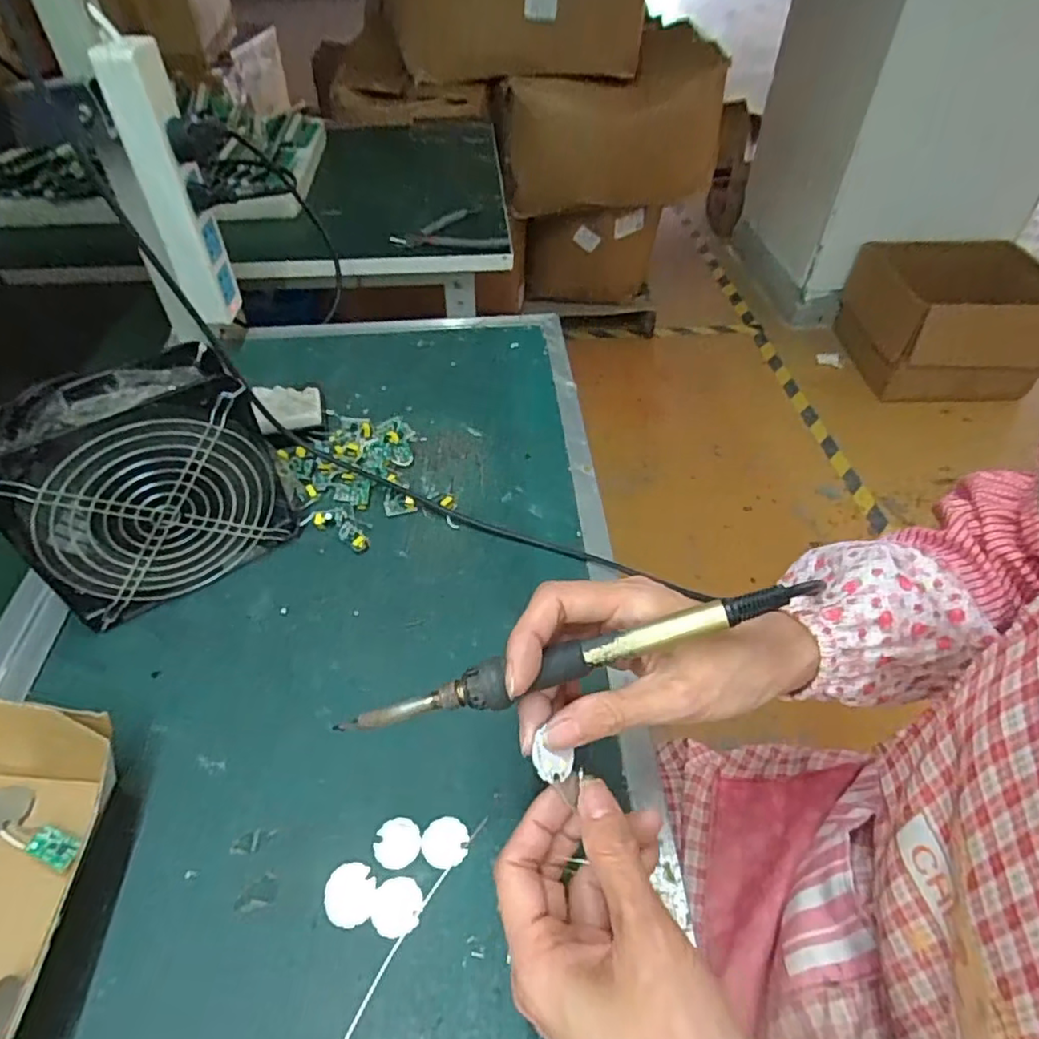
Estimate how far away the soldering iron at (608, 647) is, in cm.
27.5
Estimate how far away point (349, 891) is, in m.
0.314
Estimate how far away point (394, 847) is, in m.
0.331
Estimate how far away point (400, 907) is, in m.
0.310
